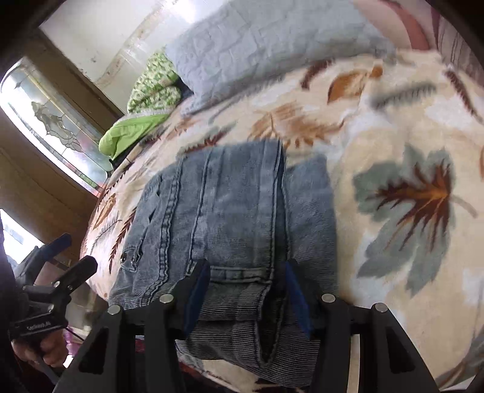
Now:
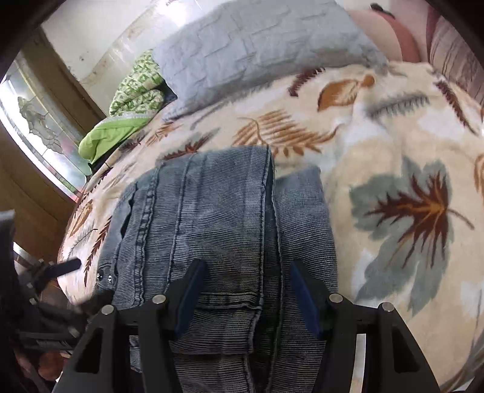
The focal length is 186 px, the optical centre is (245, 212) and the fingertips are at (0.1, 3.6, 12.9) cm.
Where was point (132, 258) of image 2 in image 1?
[158, 239]
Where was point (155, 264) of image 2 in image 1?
[178, 243]
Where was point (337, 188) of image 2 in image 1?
[342, 174]
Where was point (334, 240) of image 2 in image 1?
[336, 222]
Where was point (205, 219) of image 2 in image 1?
[224, 202]
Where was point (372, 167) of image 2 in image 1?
[375, 155]
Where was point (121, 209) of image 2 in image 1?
[147, 199]
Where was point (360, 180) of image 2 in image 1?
[363, 167]
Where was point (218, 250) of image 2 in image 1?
[234, 229]
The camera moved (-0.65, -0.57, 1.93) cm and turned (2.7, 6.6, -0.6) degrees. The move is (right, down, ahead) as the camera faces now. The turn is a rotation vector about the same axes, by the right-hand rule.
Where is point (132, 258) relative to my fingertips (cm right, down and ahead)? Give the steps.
In image 1: (158, 239)
Lens distortion: too large to triangulate
Depth by eye ≈ 13.4 cm
Right of the camera ≈ -9.6 cm
Down from the camera ≈ 3.9 cm
From the fingertips = (right, down, depth) - fingertips = (-9.6, 3.9, 13.4) - (0.1, 3.6, 12.9) = (-9.7, 0.3, 0.5) cm
Between the fingers? no
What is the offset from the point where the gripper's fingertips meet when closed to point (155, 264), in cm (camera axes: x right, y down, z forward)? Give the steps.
In image 1: (178, 243)
Lens distortion: too large to triangulate
Depth by eye ≈ 12.7 cm
Right of the camera ≈ -6.9 cm
Down from the camera ≈ 4.0 cm
From the fingertips = (right, down, depth) - fingertips = (-6.9, 4.0, 12.7) - (0.1, 3.6, 12.9) = (-7.0, 0.4, -0.2) cm
Between the fingers? no
